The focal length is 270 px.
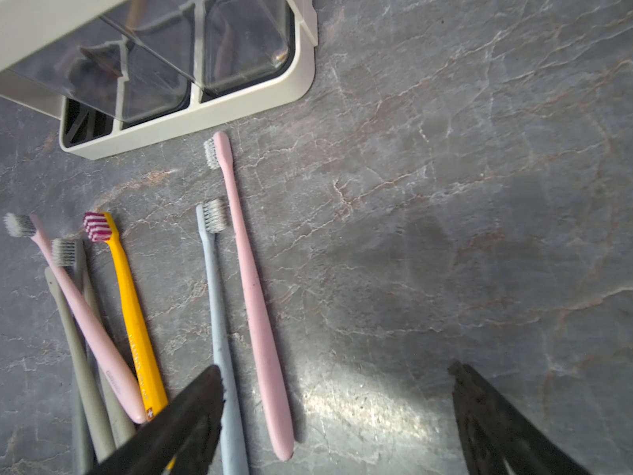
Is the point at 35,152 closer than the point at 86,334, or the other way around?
the point at 86,334

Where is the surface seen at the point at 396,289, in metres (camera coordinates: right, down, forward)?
(0.041, 0.024, 0.133)

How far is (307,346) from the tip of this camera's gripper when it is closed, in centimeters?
5.7

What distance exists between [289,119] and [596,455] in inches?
8.17

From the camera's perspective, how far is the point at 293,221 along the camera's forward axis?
16.2 cm

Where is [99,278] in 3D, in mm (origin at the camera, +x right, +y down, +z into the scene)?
(-176, 31, 233)

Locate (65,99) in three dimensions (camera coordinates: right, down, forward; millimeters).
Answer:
(-216, -112, 244)

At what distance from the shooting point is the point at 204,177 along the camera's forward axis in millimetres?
195

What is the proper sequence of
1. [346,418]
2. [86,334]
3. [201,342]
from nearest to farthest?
[346,418] → [201,342] → [86,334]

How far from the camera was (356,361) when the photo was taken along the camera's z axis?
13.9 cm

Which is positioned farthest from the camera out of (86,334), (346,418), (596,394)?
(86,334)

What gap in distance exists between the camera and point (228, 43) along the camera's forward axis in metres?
0.144

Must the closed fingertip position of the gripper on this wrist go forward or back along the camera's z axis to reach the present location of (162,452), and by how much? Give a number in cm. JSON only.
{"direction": "back", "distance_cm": 2.3}

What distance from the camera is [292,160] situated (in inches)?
6.52

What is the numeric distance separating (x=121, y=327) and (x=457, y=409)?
9.20 inches

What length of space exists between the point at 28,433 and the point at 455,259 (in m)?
0.367

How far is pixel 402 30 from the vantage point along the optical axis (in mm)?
143

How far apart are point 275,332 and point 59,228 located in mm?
244

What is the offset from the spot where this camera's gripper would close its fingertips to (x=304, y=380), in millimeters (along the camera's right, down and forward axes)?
(-14, 25, 54)

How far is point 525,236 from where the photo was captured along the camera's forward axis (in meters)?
0.112

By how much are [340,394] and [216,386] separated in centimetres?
7.0

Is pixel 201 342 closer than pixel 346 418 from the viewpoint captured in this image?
No

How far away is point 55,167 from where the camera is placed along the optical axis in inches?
10.91

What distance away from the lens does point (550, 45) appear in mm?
113

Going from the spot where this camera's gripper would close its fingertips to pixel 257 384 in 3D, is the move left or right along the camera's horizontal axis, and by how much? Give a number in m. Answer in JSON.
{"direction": "left", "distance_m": 0.042}

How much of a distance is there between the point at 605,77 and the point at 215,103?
0.654 ft

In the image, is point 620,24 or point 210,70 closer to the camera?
point 620,24
